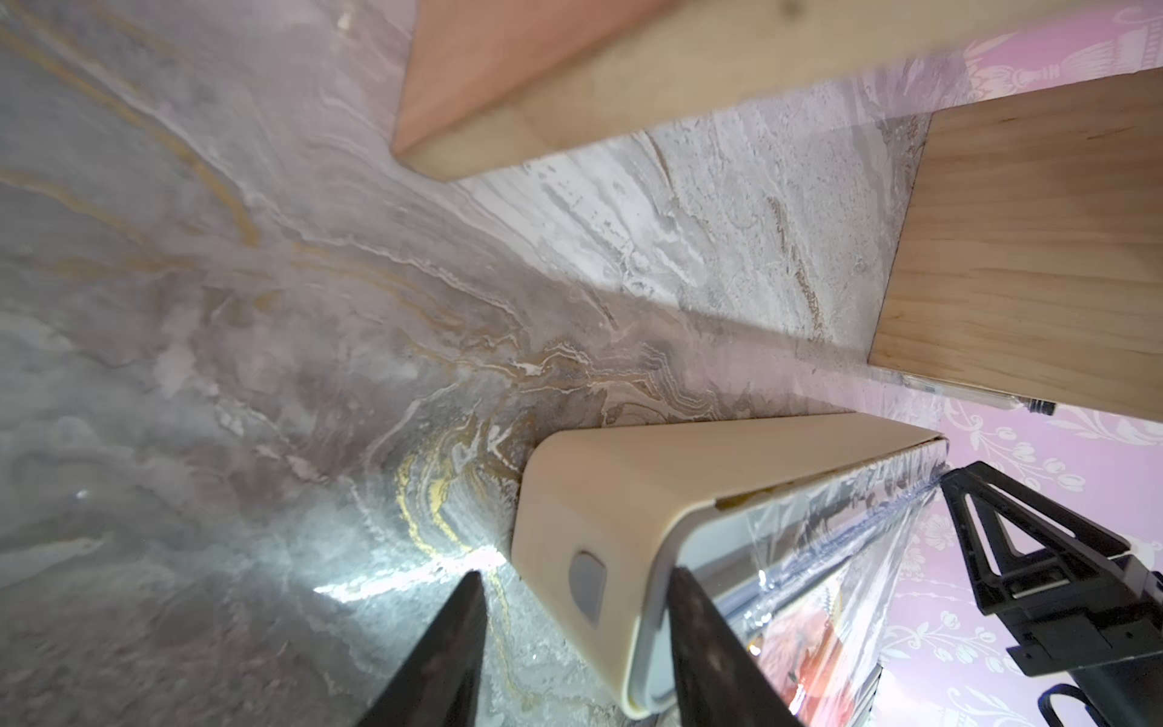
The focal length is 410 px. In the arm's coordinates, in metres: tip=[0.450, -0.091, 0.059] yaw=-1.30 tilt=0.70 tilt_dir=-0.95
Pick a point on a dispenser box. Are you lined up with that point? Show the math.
Dispenser box: at (629, 504)
Spot straight below the gripper: (486, 496)
Error right in the image ~ 0.016 m
Error up in the image ~ 0.014 m
Image right, in the arm's axes = (cos(yaw), sin(yaw)) = (cos(-1.30), sin(-1.30)) = (0.267, -0.964)
Image up, in the arm's axes = (-sin(yaw), cos(yaw)) = (0.964, 0.267)
Move = error right * image right + error up * image up = 0.016 * (0.267, -0.964) + 0.014 * (0.964, 0.267) = (0.018, -0.012) m
New position = tip + move = (0.450, -0.091) + (0.018, -0.012) = (0.468, -0.103) m
Distance to move = sqrt(0.018**2 + (-0.012)**2) = 0.022 m
Lined up (within 0.02 m)? 0.022 >= 0.02, so no
